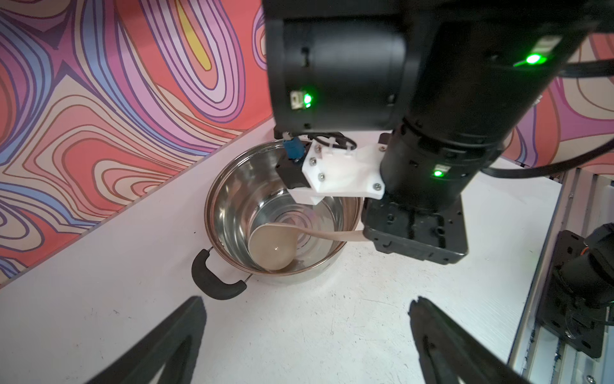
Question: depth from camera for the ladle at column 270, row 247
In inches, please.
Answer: About 14.0 inches.

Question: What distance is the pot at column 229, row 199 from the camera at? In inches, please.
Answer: About 15.6 inches.

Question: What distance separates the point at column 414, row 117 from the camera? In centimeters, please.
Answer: About 11.2 centimeters.

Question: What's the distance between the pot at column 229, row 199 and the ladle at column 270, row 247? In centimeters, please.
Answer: About 11.8 centimeters.

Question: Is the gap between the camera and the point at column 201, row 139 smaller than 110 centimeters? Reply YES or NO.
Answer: YES.

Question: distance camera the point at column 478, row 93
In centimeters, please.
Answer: About 9.0 centimeters.

